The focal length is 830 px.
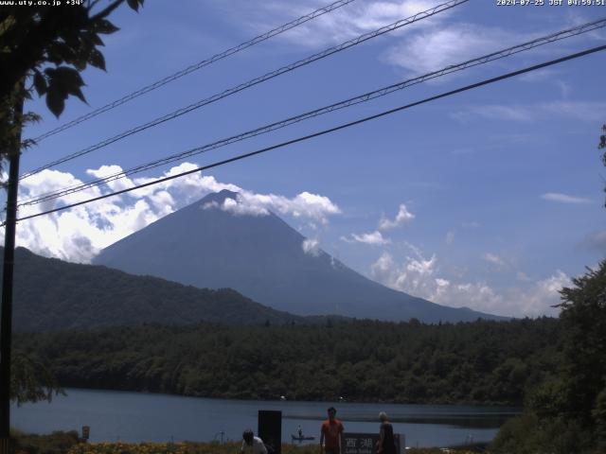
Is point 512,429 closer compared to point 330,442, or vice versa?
point 330,442

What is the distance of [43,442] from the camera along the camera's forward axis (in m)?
20.0

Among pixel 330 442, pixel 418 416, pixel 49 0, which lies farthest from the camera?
pixel 418 416

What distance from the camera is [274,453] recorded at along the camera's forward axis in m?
14.3

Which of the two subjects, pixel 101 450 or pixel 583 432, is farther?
pixel 583 432

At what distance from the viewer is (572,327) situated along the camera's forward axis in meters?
25.0

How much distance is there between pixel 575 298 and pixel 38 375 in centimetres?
1573

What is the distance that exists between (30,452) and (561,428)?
1453 cm

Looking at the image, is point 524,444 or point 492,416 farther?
point 492,416

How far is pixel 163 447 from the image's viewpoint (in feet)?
65.3

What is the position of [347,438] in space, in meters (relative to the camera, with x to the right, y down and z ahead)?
(0.82, 3.96, 15.52)

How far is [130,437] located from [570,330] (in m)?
25.4

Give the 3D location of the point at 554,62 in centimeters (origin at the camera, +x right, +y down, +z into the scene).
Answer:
(288, -188, 949)

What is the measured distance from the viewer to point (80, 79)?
3590mm

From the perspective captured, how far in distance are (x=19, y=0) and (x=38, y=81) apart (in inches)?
13.8

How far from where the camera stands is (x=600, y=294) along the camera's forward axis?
24.8 meters

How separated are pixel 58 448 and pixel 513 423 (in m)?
14.6

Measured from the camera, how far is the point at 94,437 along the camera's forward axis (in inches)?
1615

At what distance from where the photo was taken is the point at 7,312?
18.2 meters

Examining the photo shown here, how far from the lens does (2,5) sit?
11.6 ft

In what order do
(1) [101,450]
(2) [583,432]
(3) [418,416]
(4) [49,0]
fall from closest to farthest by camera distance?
(4) [49,0]
(1) [101,450]
(2) [583,432]
(3) [418,416]

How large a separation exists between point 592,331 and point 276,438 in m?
13.3

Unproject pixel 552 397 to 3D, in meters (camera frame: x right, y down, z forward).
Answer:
(7.63, 5.23, 25.34)
